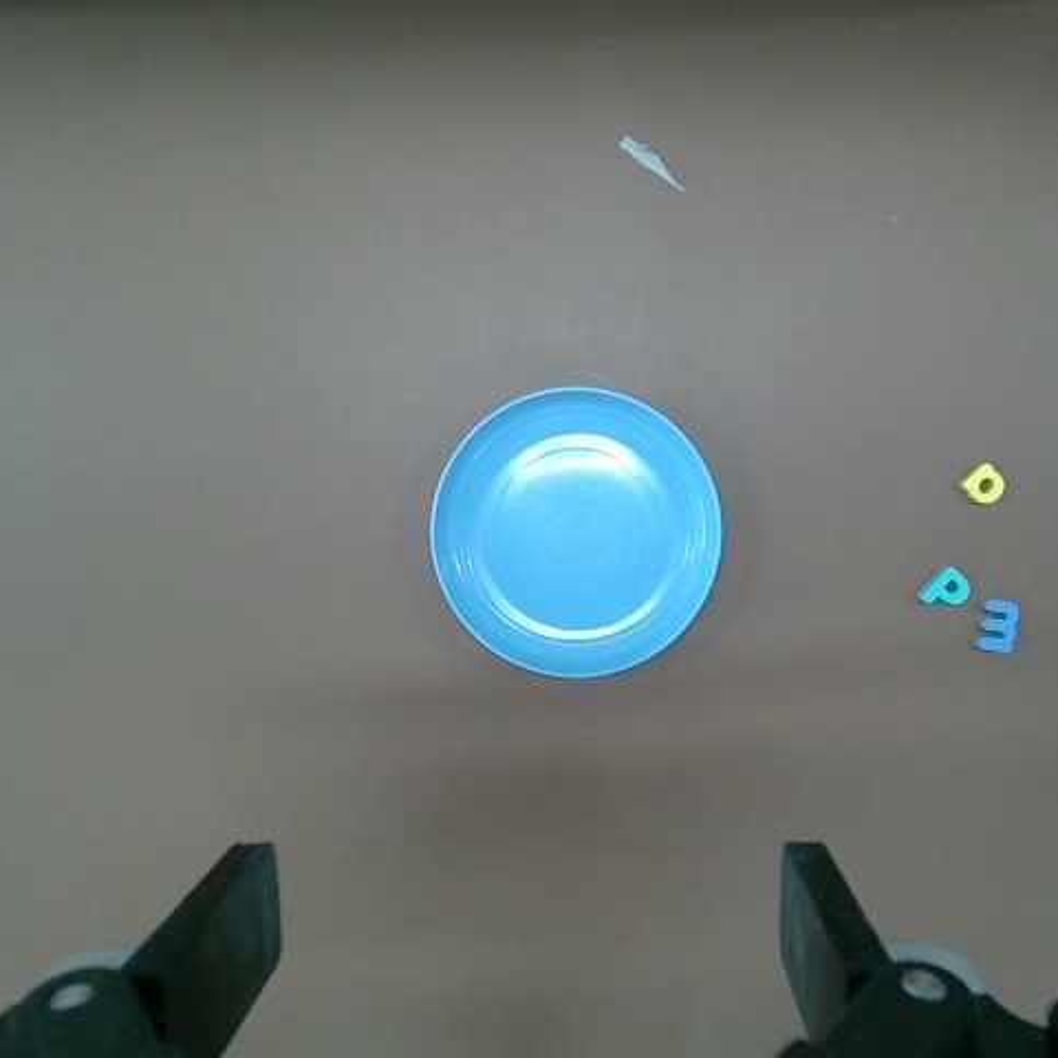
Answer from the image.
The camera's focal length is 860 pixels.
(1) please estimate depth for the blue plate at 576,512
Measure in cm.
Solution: Approximately 59.5 cm.
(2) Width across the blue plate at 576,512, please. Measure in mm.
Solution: I'd put it at 194 mm.
